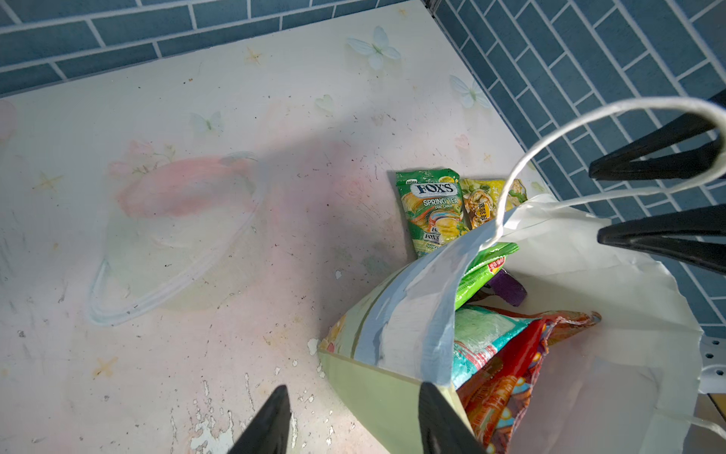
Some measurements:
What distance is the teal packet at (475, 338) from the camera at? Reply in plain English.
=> 8.2 in from the camera.
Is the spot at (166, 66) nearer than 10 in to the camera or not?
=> no
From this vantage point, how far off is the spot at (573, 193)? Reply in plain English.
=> 24.6 in.
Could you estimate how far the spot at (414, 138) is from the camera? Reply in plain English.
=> Depth: 19.4 in.
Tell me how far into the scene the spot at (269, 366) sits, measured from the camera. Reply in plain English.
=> Estimated at 12.8 in.
